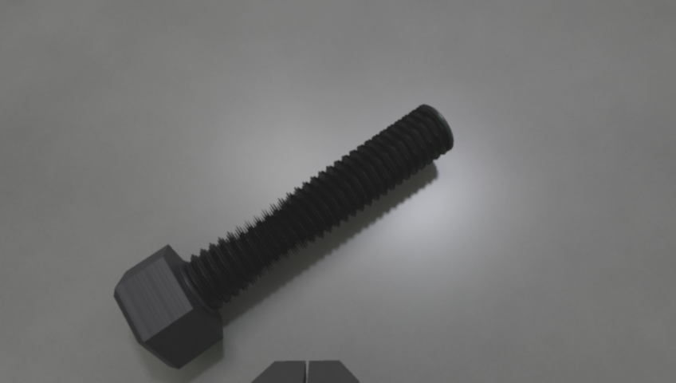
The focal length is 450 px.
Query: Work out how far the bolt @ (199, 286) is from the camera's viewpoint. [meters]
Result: 0.110
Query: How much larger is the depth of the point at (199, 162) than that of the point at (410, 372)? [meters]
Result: 0.021
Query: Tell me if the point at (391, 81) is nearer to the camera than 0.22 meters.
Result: Yes
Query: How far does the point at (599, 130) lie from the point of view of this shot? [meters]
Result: 0.142
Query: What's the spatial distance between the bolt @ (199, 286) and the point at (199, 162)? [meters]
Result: 0.046
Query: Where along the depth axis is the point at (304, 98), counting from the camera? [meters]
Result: 0.148
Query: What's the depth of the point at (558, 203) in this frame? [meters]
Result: 0.134
